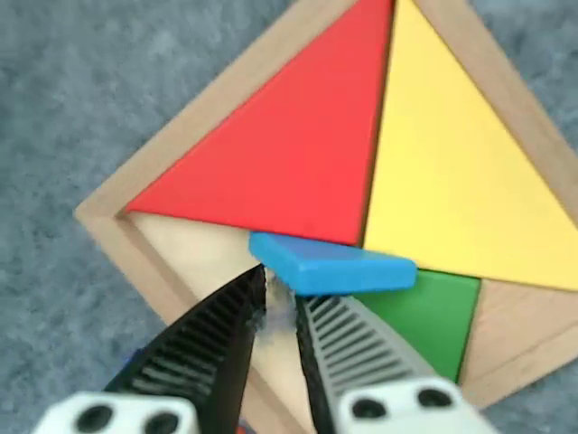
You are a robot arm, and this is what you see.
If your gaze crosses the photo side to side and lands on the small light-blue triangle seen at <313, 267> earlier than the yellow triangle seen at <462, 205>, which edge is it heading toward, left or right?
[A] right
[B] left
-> [A] right
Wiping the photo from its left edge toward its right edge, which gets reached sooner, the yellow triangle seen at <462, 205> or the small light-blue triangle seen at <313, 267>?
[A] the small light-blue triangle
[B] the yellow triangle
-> [A] the small light-blue triangle
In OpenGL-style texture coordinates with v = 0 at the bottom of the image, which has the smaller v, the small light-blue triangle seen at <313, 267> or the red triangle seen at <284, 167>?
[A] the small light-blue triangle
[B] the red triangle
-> [A] the small light-blue triangle
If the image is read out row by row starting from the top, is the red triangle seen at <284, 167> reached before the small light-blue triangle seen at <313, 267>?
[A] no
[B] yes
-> [B] yes
